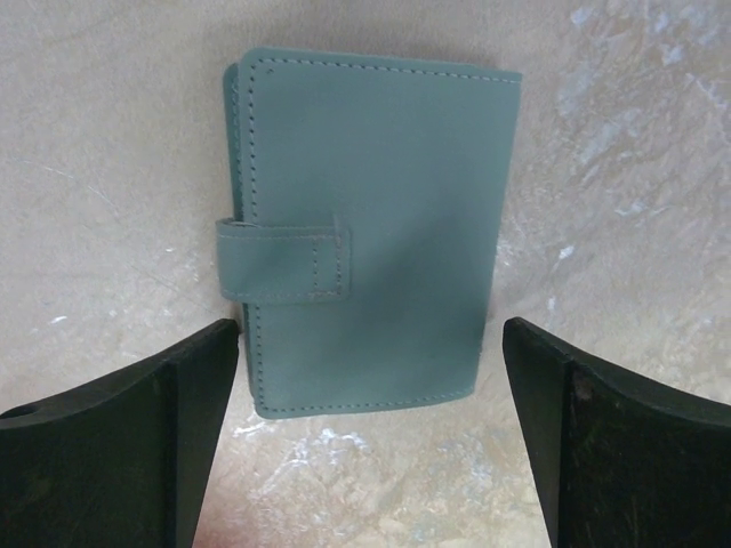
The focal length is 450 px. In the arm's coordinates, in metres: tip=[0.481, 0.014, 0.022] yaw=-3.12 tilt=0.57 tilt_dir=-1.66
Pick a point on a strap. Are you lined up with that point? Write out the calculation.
Strap: at (270, 265)
Spot straight below the gripper: (369, 327)
Offset right in the image: about -0.028 m
Offset up in the image: about 0.027 m
Image right, in the arm's axes = (cos(yaw), sin(yaw)) = (cos(-3.12), sin(-3.12)) = (-1.000, -0.022)
Image up, in the arm's axes = (-sin(yaw), cos(yaw)) = (0.022, -1.000)
Move = offset right * image right + offset up * image up = -0.028 * (-1.000, -0.022) + 0.027 * (0.022, -1.000) = (0.029, -0.026) m
Target = tip + move = (0.481, 0.014) + (0.029, -0.026) = (0.510, -0.012) m
Distance to move = sqrt(0.029^2 + (-0.026)^2) = 0.039 m
Lined up (within 0.02 m)? 0.039 >= 0.02, so no
